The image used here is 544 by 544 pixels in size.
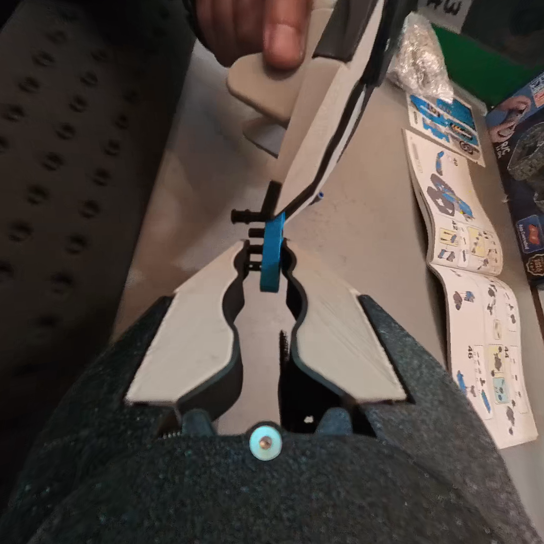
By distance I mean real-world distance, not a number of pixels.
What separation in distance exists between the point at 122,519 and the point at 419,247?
32.8 cm

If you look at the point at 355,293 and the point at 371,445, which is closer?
the point at 371,445

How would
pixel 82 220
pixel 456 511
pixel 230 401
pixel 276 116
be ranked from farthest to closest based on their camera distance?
pixel 82 220 > pixel 276 116 > pixel 230 401 > pixel 456 511

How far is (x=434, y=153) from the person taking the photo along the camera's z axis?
0.370m

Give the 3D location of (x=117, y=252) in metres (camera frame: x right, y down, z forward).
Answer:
(-0.089, -0.011, 0.154)

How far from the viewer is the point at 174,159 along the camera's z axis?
0.660 feet

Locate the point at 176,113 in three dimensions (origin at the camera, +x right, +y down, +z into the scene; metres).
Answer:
(-0.076, -0.125, 0.212)

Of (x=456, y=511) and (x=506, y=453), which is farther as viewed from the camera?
(x=506, y=453)

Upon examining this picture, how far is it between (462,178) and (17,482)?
509mm

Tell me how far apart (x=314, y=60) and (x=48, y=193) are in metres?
0.146

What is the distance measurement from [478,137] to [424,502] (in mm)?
581

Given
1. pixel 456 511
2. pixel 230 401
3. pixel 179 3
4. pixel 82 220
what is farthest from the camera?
pixel 179 3

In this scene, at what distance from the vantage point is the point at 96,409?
0.061 metres

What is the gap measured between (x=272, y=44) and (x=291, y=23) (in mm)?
12

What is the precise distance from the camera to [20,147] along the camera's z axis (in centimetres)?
14.1

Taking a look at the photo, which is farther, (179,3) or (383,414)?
(179,3)

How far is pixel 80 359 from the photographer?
0.134 meters

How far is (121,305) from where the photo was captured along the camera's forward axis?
16.1 cm

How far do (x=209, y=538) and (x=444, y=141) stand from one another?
495 mm

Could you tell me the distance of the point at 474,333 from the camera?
28.9 cm

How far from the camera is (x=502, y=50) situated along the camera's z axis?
0.482 ft

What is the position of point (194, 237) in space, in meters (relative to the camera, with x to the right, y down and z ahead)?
(-0.055, -0.025, 0.192)

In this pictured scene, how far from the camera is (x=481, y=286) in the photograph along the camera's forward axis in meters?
0.309
